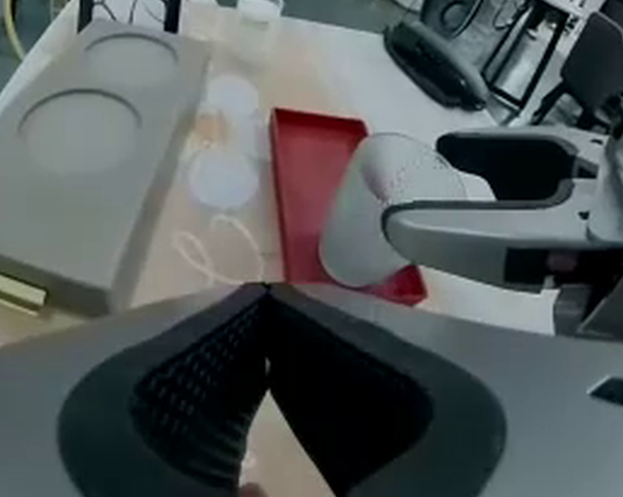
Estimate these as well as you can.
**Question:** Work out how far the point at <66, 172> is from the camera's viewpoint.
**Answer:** 17.5cm.

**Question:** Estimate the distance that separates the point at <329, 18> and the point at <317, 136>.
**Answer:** 216.6cm.

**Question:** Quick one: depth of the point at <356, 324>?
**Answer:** 9.5cm.

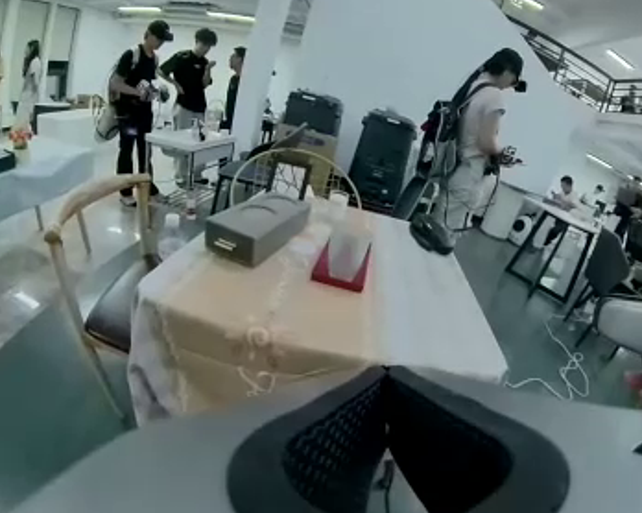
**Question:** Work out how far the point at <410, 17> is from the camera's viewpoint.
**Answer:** 239.3cm.

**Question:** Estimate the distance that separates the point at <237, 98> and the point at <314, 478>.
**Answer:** 292.9cm.

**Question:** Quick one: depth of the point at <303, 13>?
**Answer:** 310.5cm.

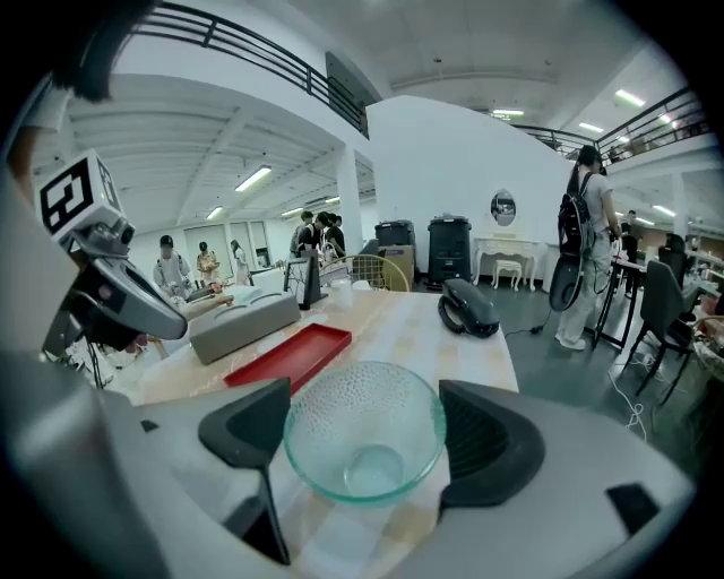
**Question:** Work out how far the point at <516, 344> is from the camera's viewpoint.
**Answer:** 105.9cm.

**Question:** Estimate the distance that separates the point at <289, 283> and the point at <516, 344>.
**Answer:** 161.3cm.

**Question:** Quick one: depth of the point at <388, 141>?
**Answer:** 239.7cm.

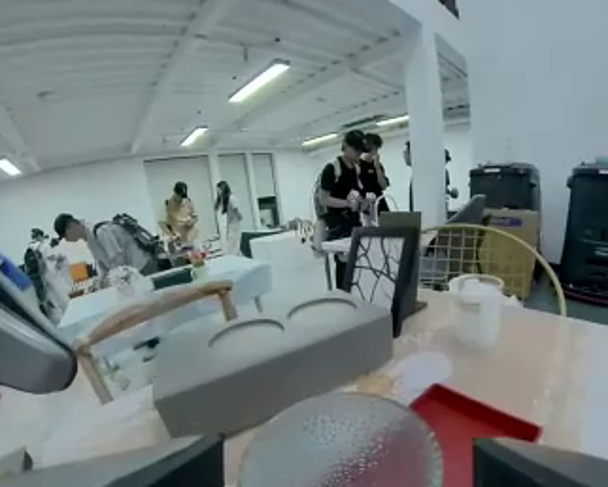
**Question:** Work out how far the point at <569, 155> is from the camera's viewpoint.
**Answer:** 185.1cm.

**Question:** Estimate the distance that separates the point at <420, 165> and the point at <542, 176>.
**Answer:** 114.6cm.

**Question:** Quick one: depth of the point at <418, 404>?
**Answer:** 20.5cm.

